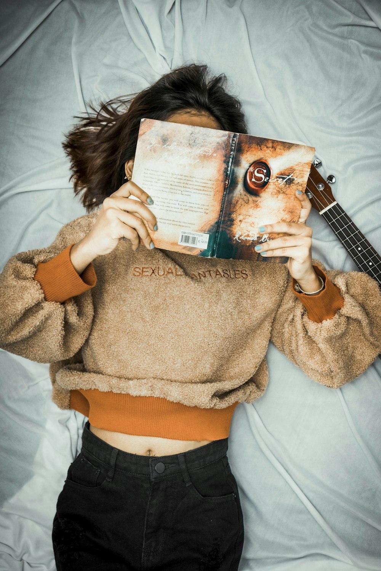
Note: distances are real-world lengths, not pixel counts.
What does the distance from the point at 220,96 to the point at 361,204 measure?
47 cm

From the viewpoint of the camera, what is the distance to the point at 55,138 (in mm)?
1226

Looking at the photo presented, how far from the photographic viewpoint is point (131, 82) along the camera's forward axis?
1229mm

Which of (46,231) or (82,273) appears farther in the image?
(46,231)

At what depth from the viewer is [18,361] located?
120 cm

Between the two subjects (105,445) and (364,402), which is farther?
(364,402)

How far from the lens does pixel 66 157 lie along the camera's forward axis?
3.99 feet

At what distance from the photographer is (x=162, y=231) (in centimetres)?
78

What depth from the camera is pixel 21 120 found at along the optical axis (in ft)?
3.99

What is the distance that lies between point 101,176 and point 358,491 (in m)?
1.06

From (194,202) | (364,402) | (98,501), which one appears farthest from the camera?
(364,402)

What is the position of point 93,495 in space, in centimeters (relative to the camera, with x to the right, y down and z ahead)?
(-21, 46, 94)

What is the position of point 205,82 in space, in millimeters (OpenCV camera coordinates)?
(42, -550, 1146)

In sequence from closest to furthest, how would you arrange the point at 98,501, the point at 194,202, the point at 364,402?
the point at 194,202 → the point at 98,501 → the point at 364,402

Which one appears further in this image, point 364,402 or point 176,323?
point 364,402

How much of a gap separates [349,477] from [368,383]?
260 millimetres

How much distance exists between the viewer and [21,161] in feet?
4.01

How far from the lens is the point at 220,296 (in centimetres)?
97

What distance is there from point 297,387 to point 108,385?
1.73ft

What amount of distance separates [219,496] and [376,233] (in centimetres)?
79

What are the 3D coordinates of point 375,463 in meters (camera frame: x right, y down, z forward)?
(0.49, 0.47, 1.13)

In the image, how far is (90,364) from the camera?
3.31ft

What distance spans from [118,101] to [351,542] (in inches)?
52.1
